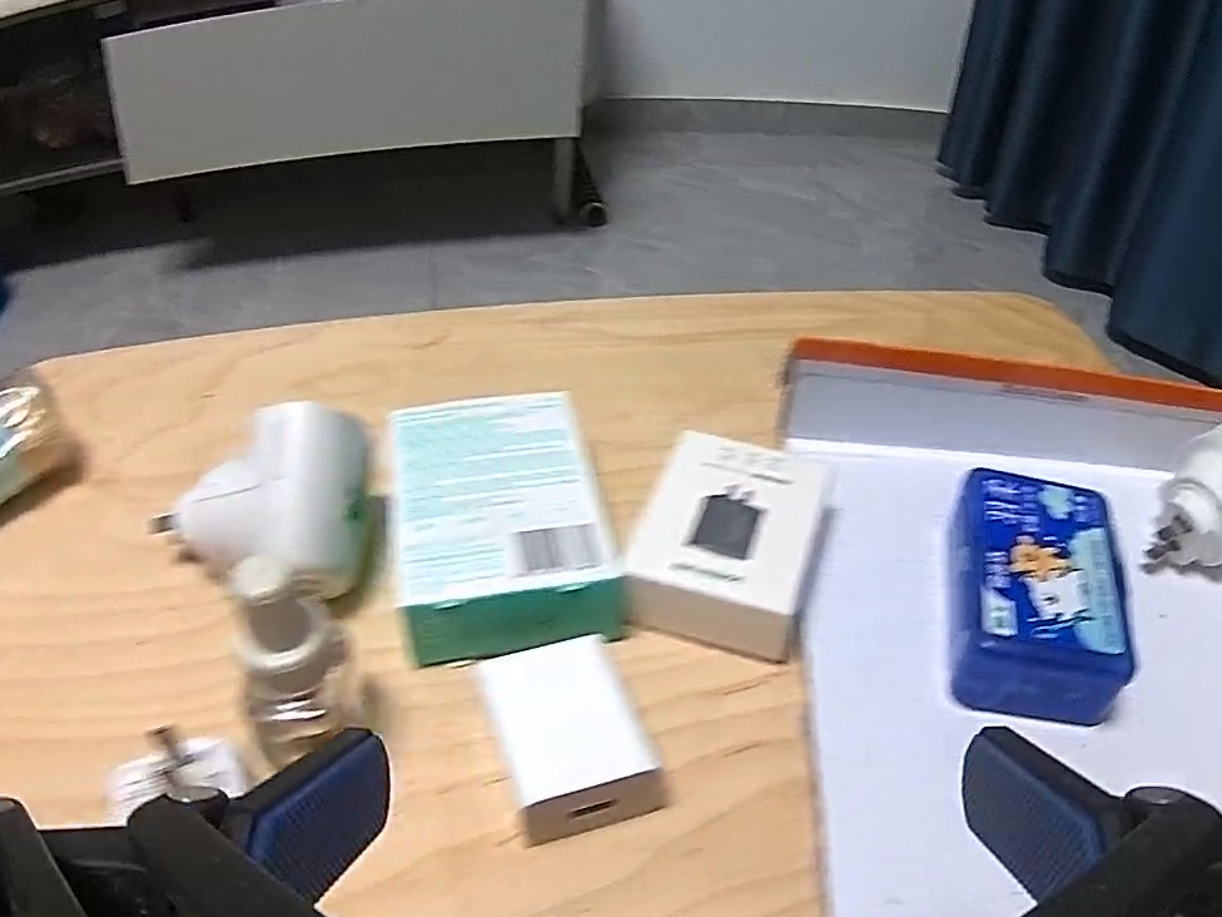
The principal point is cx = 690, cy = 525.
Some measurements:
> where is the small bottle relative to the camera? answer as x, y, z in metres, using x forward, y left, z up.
(0.226, 0.103, -0.033)
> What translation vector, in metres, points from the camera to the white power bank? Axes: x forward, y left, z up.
(0.247, 0.031, -0.056)
